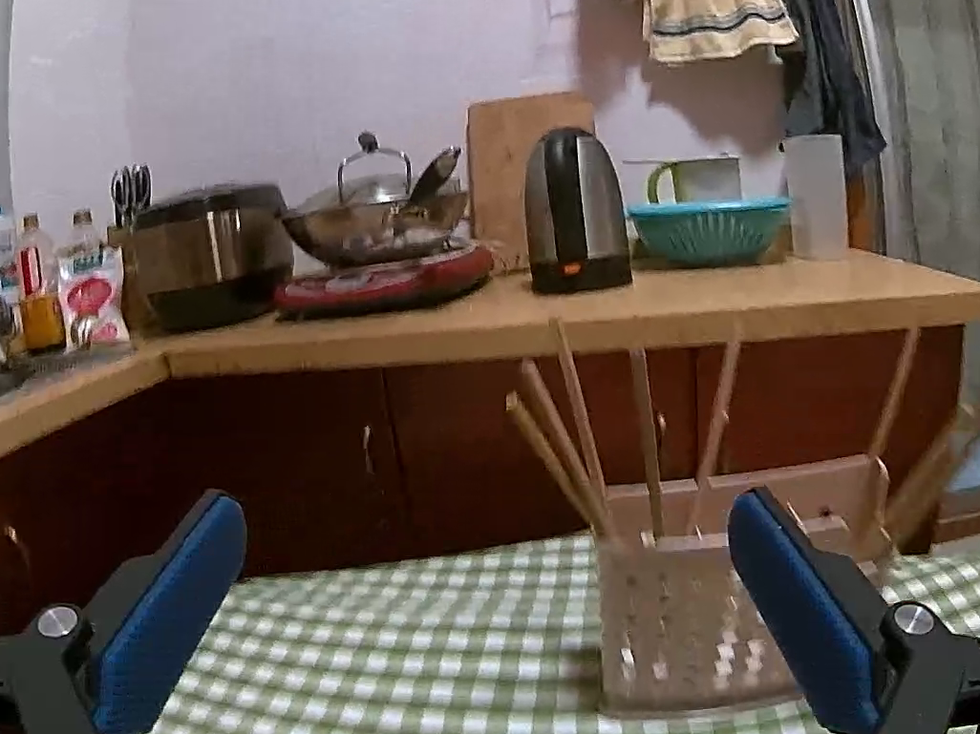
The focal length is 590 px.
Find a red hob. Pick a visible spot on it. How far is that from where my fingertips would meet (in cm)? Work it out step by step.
Where the fingertips would meet: pixel (486, 485), depth ~ 13.1 cm
Red hob: pixel (422, 282), depth ~ 80.6 cm
Ahead = object depth - fingertip depth = 80.6 - 13.1 = 67.5 cm
Right of the fingertips ~ -8.9 cm
Down from the fingertips ~ -10.3 cm
Straight-line distance = sqrt(ahead**2 + right**2 + down**2) = sqrt(67.5**2 + (-8.9)**2 + (-10.3)**2) = 68.9 cm
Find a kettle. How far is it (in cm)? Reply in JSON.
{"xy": [576, 221], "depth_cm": 76.8}
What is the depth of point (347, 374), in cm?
72.0
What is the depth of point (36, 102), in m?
1.01
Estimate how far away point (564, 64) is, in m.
1.10
